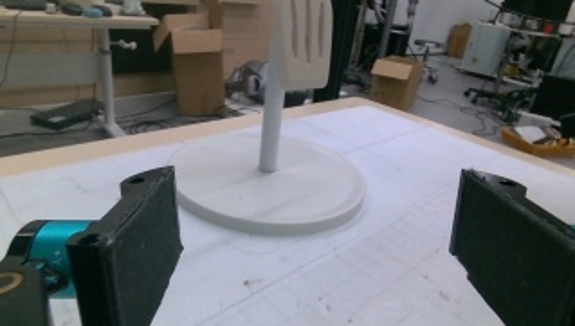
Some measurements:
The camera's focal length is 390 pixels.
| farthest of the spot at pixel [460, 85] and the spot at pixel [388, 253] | the spot at pixel [460, 85] |
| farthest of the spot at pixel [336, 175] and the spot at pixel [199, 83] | the spot at pixel [199, 83] |
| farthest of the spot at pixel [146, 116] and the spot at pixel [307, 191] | the spot at pixel [146, 116] |
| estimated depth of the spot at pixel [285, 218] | 0.339 meters |
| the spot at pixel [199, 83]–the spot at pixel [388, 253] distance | 2.151 meters |
